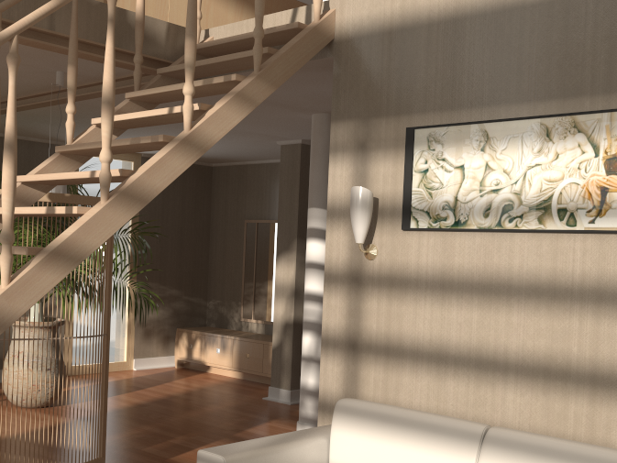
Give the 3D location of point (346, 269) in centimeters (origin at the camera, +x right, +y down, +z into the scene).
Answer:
(19, 19, 415)

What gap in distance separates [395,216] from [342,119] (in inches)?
24.0

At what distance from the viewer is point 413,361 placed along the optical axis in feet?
12.7

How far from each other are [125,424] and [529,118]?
4021 mm

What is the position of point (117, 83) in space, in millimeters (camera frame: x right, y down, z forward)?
(-1270, -982, 5395)

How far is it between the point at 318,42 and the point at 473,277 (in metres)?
1.44

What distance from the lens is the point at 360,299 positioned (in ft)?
13.4

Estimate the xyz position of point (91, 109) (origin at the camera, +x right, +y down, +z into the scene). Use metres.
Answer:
(-1.65, -0.93, 6.14)

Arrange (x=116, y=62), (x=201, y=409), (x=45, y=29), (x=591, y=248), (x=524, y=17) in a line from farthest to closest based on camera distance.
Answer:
(x=201, y=409) → (x=116, y=62) → (x=45, y=29) → (x=524, y=17) → (x=591, y=248)

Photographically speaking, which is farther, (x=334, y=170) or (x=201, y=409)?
(x=201, y=409)

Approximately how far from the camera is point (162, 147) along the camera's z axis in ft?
12.2

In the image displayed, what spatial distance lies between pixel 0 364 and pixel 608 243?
617 centimetres

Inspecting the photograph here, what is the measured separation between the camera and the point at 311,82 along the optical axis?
16.1 feet

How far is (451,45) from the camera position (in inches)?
150

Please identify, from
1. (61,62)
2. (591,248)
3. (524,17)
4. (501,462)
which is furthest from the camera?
(61,62)

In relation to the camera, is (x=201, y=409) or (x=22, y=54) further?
(x=201, y=409)

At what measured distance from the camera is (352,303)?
4115mm

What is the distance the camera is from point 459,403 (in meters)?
3.69

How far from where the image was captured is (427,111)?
3886mm

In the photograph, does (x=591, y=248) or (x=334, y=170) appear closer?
(x=591, y=248)

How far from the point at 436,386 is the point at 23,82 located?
142 inches

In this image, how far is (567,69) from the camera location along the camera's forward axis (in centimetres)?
346

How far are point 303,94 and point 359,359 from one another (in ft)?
6.54
